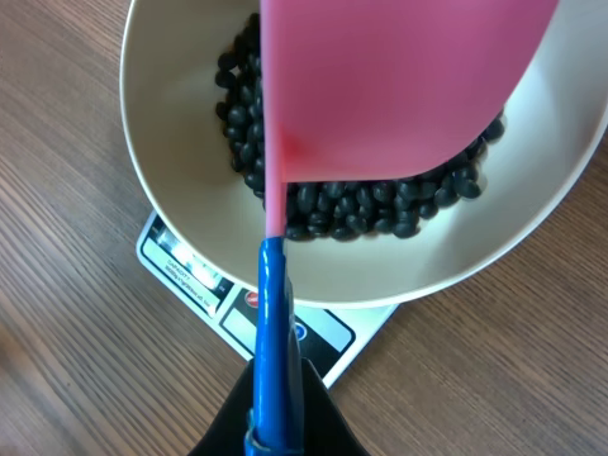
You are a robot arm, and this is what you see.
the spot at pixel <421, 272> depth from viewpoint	14.5 cm
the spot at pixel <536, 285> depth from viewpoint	21.5 cm
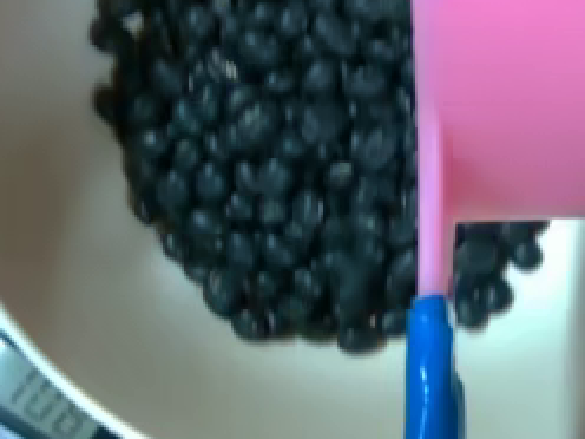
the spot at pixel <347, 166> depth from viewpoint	18.6 cm
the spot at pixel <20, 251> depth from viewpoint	16.2 cm
